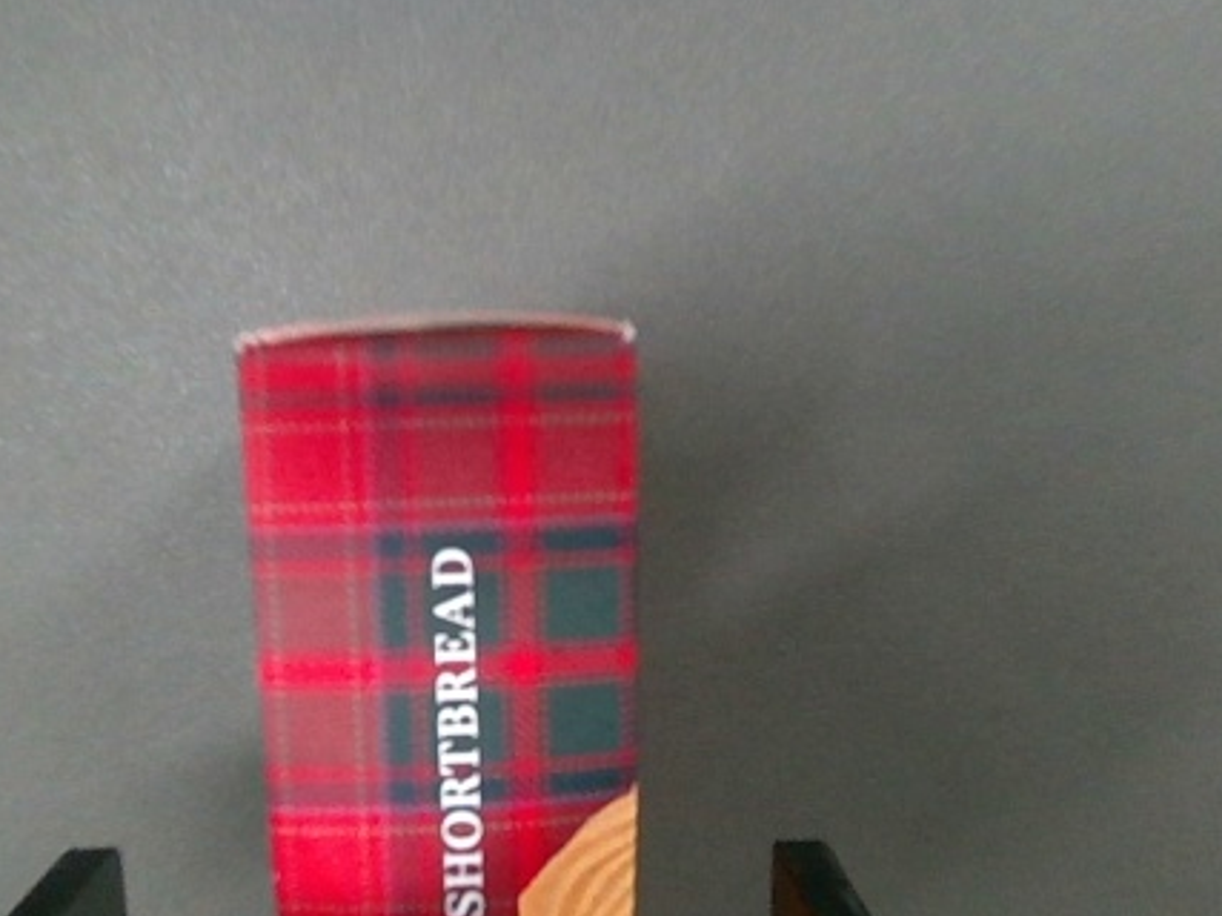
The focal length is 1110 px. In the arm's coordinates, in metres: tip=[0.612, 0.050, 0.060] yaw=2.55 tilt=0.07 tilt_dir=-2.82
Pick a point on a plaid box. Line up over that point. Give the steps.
Plaid box: pixel (404, 445)
Going straight down, the gripper lands at: (440, 851)
Gap right in the picture: about -0.001 m
Gap up in the picture: about 0.063 m
Picture right, in the arm's axes = (cos(yaw), sin(yaw)) = (cos(2.55), sin(2.55)) = (-0.830, 0.558)
Picture up, in the arm's axes = (-sin(yaw), cos(yaw)) = (-0.558, -0.830)
Move = gap right * picture right + gap up * picture up = -0.001 * (-0.830, 0.558) + 0.063 * (-0.558, -0.830) = (-0.034, -0.053) m
Goal = tip + move = (0.612, 0.050) + (-0.034, -0.053) = (0.578, -0.003) m
Distance to move = sqrt((-0.034)^2 + (-0.053)^2) = 0.063 m
Lined up before moving (within 0.02 m)? 0.063 >= 0.02, so no
